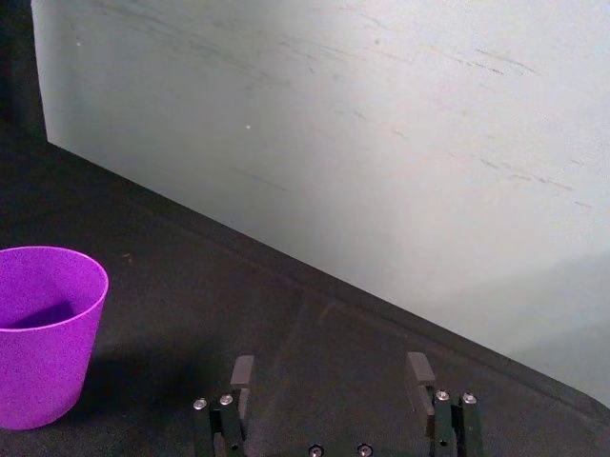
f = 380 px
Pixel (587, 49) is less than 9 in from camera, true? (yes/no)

No

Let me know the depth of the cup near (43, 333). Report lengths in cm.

About 16.0 cm

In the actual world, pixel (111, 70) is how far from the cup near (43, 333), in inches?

About 29.6 in

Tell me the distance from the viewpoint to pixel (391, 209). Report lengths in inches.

About 26.7 in

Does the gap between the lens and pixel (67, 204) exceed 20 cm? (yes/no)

Yes

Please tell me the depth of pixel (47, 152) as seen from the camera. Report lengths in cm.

About 46.0 cm

